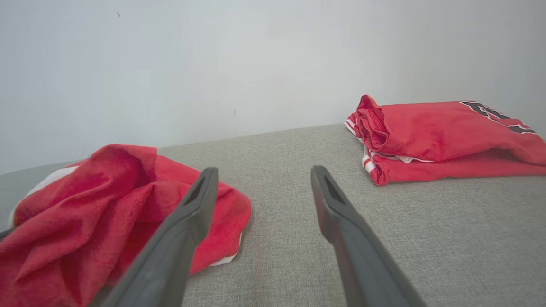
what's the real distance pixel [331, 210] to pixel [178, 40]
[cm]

53.2

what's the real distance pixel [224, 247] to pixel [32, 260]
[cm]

11.2

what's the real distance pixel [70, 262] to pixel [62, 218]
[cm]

3.2

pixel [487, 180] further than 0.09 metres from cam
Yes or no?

Yes.

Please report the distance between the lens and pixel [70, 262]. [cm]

13.3

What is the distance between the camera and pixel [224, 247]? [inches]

6.9

